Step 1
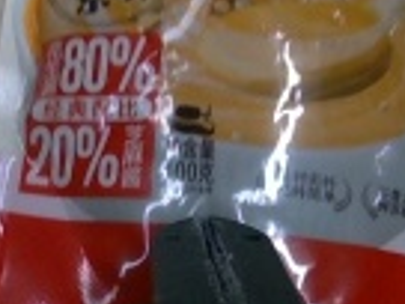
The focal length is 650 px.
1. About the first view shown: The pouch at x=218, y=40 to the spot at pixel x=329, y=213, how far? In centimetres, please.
3.5 cm.
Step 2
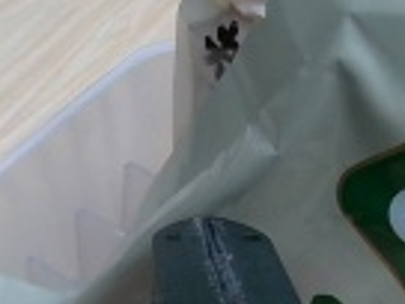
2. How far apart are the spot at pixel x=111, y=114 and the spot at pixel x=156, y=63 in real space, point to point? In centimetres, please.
2.4 cm.
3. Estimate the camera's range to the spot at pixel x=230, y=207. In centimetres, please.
11.7 cm.
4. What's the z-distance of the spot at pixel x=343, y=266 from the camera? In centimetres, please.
11.4 cm.
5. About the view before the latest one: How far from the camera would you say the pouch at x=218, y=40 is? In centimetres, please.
11.6 cm.
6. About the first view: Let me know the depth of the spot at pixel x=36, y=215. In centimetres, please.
10.7 cm.
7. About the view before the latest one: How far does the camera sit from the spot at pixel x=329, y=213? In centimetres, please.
11.3 cm.
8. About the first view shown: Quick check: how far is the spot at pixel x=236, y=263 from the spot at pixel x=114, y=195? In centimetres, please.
3.0 cm.
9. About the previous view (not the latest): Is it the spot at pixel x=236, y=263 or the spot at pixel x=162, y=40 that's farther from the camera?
The spot at pixel x=162, y=40.
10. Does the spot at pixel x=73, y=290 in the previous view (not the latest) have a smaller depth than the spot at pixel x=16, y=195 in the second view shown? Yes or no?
Yes.
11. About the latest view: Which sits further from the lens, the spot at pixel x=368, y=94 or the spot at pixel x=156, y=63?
The spot at pixel x=156, y=63.
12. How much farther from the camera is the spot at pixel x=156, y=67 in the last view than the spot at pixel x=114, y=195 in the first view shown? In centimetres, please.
11.8 cm.
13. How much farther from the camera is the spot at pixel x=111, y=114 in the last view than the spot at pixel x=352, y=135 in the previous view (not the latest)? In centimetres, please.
9.8 cm.
